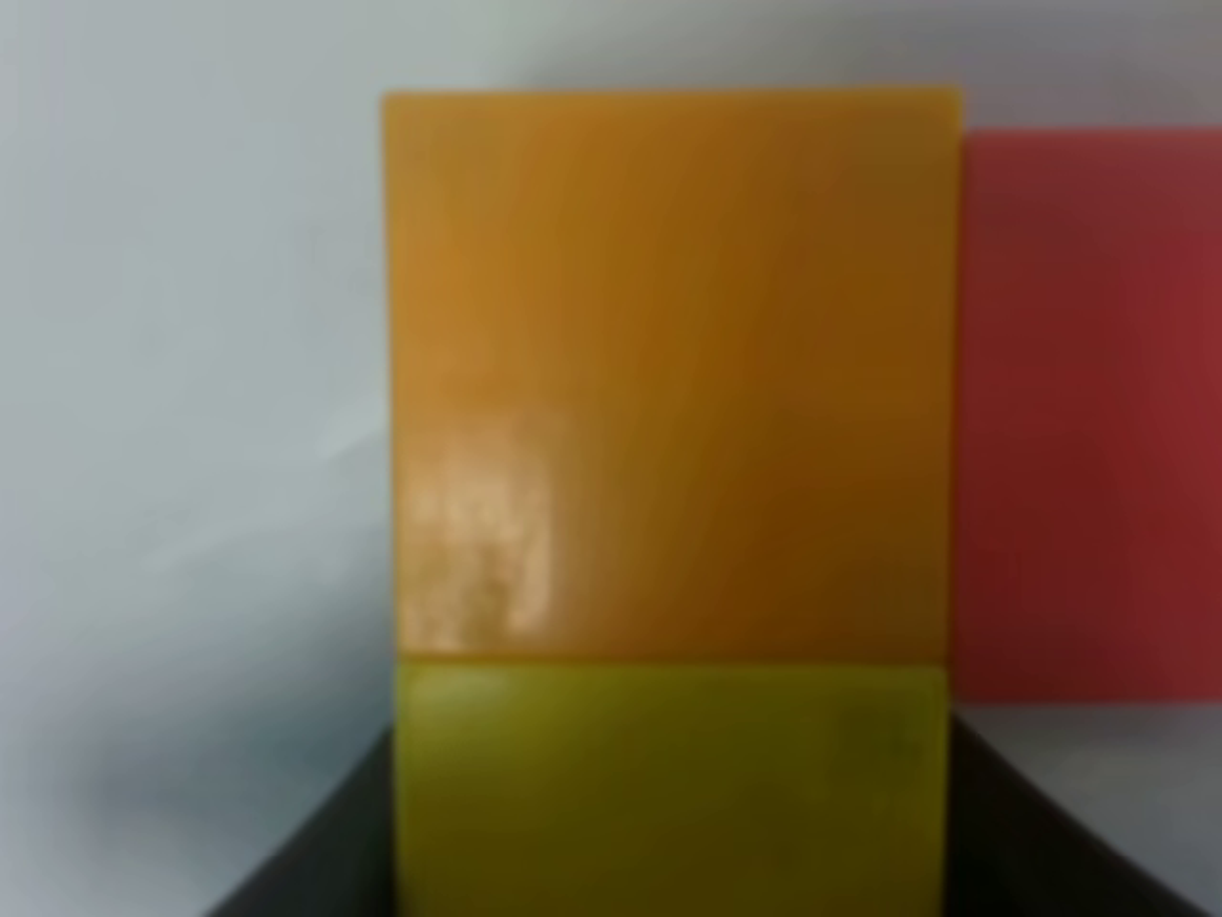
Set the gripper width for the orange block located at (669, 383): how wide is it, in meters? Looks like 0.045 m.
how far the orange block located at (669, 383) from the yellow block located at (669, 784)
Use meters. My estimate is 0.034 m.
